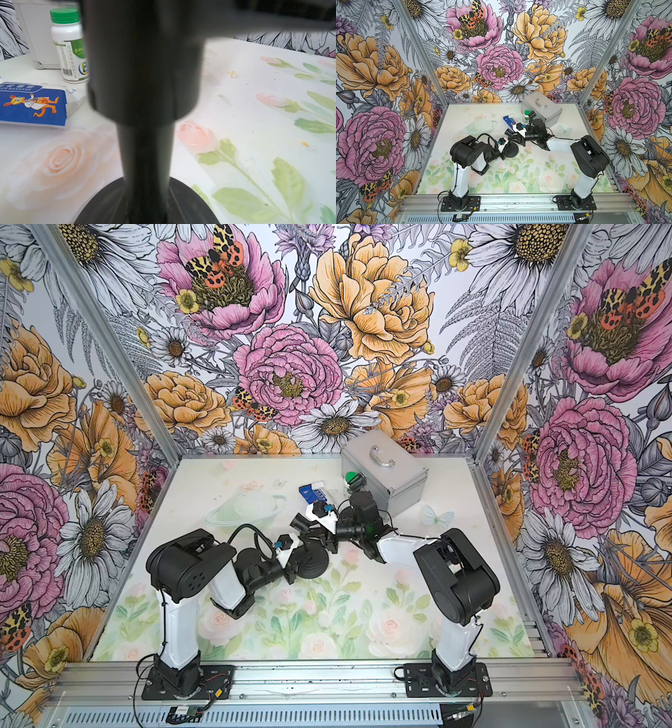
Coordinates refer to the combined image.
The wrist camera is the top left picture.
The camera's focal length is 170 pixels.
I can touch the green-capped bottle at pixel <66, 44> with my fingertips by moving 5.0 inches to the left, 1.7 inches up and 8.3 inches forward.
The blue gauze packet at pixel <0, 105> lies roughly 8.0 inches from the fingertips.
